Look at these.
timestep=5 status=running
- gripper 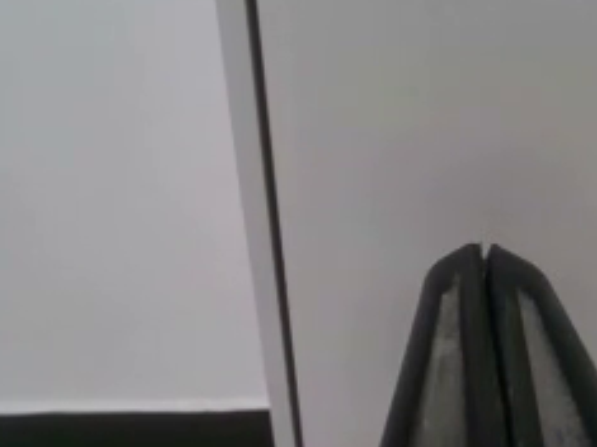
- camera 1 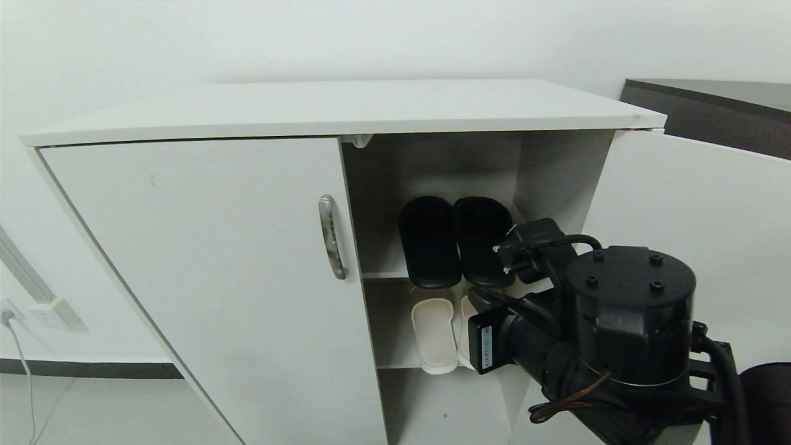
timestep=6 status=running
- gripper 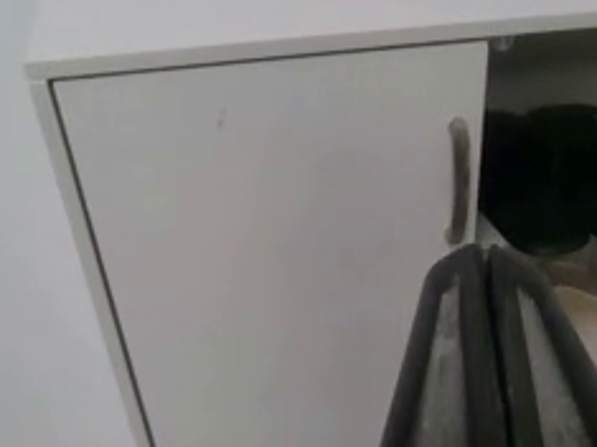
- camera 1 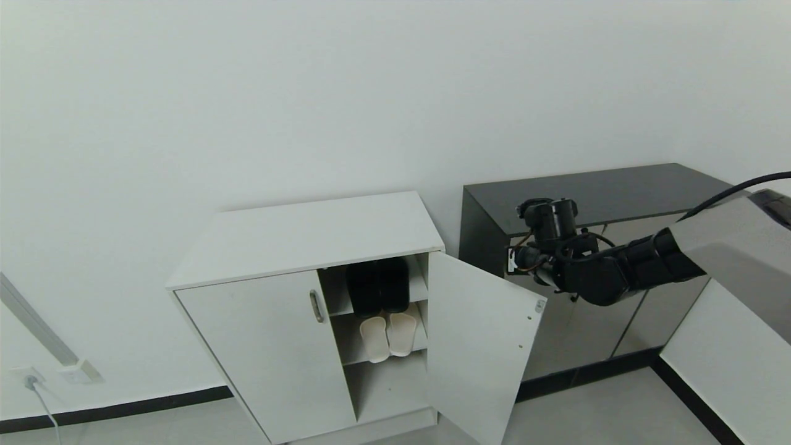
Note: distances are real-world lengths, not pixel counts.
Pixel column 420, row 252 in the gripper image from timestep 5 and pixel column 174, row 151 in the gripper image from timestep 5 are 30 centimetres apart.
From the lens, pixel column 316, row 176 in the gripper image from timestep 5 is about 25 centimetres away.
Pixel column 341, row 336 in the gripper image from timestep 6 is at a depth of 51 centimetres.
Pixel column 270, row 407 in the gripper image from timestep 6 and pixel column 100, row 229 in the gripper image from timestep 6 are 17 centimetres apart.
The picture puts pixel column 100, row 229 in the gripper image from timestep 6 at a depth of 44 centimetres.
